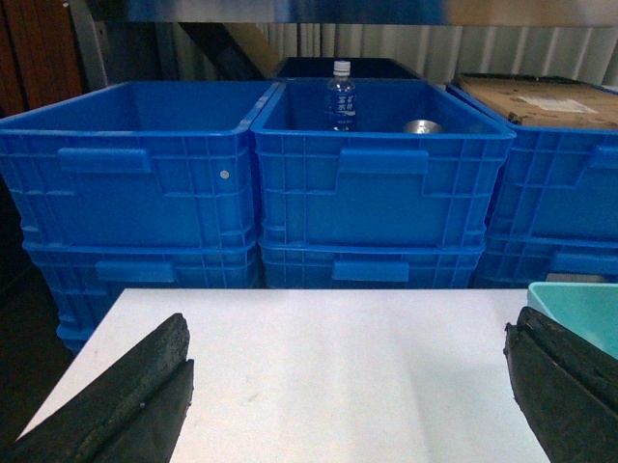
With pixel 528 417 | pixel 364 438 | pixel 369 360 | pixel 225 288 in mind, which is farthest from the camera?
pixel 225 288

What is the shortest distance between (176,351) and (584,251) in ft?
2.070

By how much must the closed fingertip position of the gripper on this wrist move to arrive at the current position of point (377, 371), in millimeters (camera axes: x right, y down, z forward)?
(55, 119, 316)

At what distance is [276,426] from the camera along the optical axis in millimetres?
358

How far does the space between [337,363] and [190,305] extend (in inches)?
8.17

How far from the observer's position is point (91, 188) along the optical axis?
473 millimetres

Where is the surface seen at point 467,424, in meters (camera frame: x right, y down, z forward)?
(0.140, 0.173, 0.361)

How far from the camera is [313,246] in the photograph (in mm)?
533

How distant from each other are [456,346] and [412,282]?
128mm

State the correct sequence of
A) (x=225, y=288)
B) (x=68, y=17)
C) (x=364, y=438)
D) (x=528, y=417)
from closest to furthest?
1. (x=528, y=417)
2. (x=364, y=438)
3. (x=225, y=288)
4. (x=68, y=17)

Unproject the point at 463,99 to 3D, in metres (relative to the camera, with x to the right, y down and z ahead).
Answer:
(0.261, -0.250, 0.691)

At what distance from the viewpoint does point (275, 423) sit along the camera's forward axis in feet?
1.185

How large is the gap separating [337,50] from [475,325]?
1632 mm

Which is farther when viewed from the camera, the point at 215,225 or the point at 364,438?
the point at 215,225

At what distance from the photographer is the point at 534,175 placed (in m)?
0.518

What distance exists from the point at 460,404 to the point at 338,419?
0.397 feet

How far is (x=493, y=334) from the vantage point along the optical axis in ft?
1.525

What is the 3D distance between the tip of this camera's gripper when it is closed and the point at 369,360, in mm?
351

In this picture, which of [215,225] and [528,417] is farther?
[215,225]

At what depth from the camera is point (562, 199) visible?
1.745 feet

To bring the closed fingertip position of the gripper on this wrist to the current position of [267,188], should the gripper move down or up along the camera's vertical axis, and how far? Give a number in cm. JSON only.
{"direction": "up", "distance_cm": 8.8}

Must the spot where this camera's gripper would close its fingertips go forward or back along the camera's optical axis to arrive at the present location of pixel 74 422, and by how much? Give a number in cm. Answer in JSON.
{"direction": "back", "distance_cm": 3.1}

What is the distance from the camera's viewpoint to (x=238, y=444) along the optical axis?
1.127 ft

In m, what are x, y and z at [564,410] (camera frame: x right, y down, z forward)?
(0.050, 0.035, 0.079)

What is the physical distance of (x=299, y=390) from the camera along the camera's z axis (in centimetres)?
39.5

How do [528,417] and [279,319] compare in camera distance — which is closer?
[528,417]

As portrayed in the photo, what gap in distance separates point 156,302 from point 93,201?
5.87 inches
